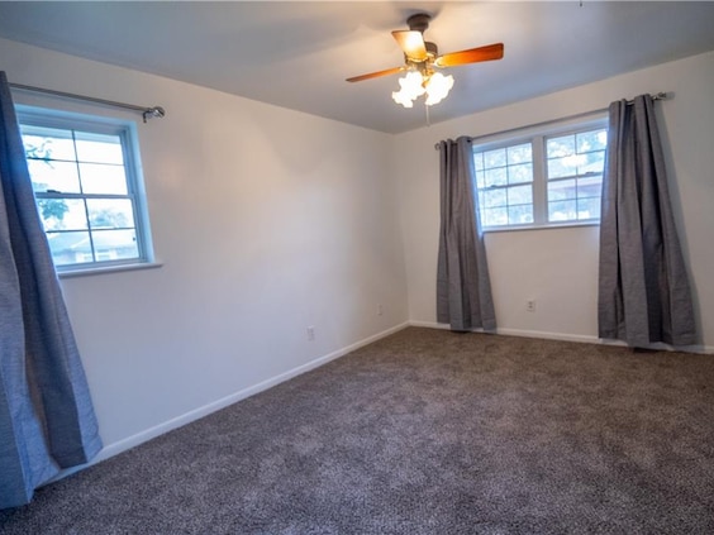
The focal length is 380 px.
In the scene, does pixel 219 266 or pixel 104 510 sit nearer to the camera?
pixel 104 510

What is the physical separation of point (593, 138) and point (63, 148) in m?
3.96

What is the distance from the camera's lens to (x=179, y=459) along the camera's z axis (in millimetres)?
2190

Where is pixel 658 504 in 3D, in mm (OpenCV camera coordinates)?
(1214, 951, 1476)

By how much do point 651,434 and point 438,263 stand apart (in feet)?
8.23

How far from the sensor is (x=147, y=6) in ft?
5.91

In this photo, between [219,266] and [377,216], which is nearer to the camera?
[219,266]

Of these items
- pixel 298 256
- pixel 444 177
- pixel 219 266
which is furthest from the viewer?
pixel 444 177

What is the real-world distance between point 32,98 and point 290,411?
2.34 meters

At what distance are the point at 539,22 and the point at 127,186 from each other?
267 cm

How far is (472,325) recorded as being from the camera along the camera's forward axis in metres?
4.07

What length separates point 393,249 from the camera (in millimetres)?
4420

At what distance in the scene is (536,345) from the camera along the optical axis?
3494 mm

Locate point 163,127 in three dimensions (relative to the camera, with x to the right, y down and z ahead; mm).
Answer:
(-1254, -916, 2531)

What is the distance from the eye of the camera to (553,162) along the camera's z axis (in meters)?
3.52

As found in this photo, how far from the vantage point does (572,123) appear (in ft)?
10.9

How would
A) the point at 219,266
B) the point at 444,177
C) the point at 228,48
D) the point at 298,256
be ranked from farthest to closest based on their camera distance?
the point at 444,177
the point at 298,256
the point at 219,266
the point at 228,48

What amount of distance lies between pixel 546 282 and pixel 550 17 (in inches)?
92.0

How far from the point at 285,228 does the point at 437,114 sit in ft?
6.33

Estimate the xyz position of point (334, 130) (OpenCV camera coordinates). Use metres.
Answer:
(-0.21, -1.34, 3.72)

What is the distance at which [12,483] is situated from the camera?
184 cm

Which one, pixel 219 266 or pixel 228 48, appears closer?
pixel 228 48

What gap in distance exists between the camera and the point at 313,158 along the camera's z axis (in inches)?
138
